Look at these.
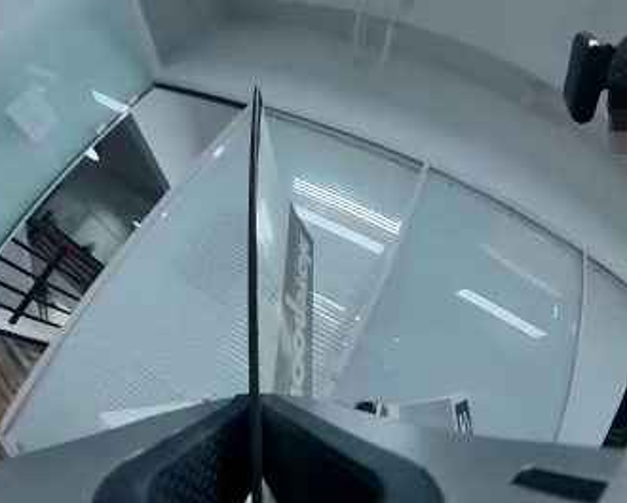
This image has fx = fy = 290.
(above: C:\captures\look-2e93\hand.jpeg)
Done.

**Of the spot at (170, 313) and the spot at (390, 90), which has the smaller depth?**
the spot at (170, 313)

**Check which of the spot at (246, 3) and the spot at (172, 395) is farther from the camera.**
the spot at (246, 3)

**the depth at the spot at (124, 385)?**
~88.3 cm

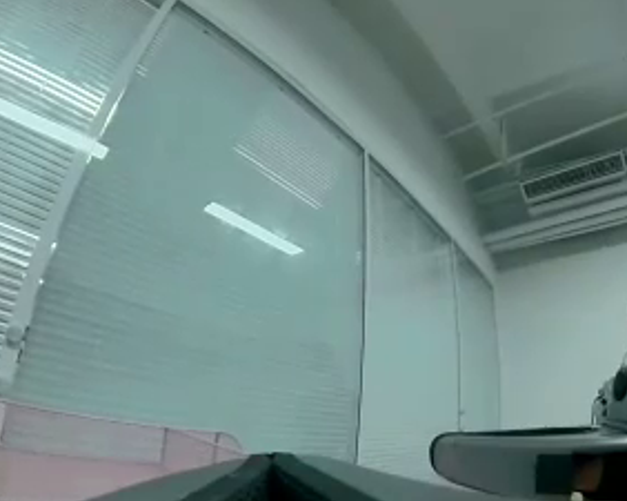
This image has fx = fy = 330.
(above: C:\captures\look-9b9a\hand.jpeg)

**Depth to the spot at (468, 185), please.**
~281.1 cm

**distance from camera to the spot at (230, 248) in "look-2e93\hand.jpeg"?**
~118.6 cm

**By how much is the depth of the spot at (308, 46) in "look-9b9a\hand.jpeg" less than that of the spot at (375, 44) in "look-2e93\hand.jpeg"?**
42.1 cm

